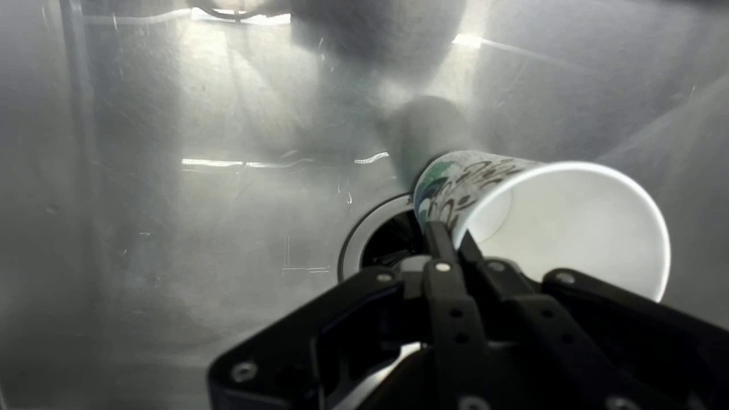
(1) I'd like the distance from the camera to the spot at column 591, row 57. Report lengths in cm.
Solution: approximately 23 cm
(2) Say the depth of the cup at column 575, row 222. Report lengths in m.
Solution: approximately 0.19 m
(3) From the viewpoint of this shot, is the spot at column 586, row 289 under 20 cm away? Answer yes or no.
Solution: yes
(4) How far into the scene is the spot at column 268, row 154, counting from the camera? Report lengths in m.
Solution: approximately 0.24 m
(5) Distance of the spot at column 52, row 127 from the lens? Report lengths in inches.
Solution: approximately 9 in
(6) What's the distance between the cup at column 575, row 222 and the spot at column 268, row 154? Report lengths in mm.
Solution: approximately 167 mm
